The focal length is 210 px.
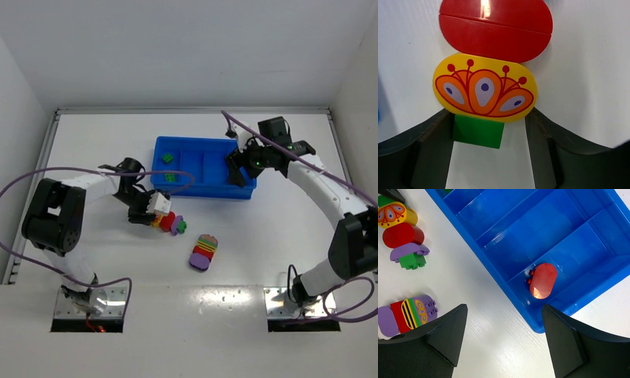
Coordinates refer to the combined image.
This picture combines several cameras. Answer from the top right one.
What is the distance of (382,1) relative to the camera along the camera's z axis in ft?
0.446

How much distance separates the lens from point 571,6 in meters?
0.134

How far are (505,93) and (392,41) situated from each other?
9.4 cm

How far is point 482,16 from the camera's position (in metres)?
0.107

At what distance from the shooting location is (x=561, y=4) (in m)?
0.134

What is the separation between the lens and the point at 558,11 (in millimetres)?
136

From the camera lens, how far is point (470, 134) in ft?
0.424

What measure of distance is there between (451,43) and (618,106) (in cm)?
12.8

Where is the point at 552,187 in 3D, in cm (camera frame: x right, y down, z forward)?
(1.9, 3.6, 8.1)

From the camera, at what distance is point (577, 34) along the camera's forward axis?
14.0cm

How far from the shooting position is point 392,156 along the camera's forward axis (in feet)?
0.210

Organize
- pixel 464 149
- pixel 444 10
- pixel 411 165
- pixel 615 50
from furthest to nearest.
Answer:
pixel 464 149 > pixel 615 50 > pixel 444 10 > pixel 411 165

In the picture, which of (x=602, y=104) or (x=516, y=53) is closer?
(x=516, y=53)

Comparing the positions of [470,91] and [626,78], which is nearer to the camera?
[470,91]

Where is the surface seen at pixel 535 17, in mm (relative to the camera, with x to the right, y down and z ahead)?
(17, -41, 108)

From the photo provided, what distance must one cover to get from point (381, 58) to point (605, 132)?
17.9 cm

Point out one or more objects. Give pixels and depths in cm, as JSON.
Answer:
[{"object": "green brick", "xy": [478, 133], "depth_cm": 12.8}]
